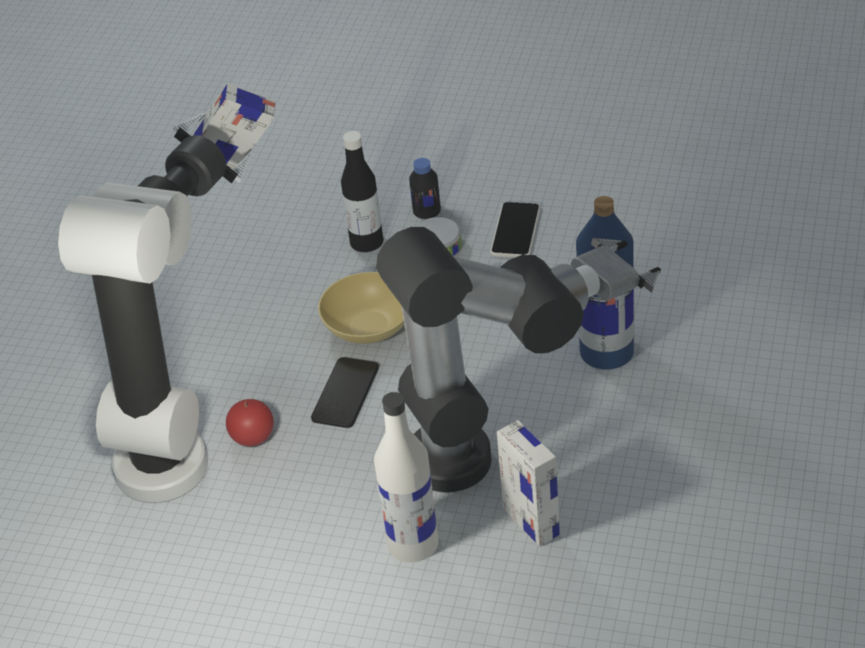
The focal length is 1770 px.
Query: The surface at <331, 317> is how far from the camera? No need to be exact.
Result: 295 cm
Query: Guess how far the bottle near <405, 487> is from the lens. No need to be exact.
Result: 247 cm
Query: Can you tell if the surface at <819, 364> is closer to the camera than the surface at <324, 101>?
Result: yes
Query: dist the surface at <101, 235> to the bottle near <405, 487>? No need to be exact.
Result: 55 cm
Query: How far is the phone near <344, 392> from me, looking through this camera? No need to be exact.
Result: 284 cm
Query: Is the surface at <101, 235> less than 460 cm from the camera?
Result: yes
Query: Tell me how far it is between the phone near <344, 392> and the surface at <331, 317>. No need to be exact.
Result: 17 cm
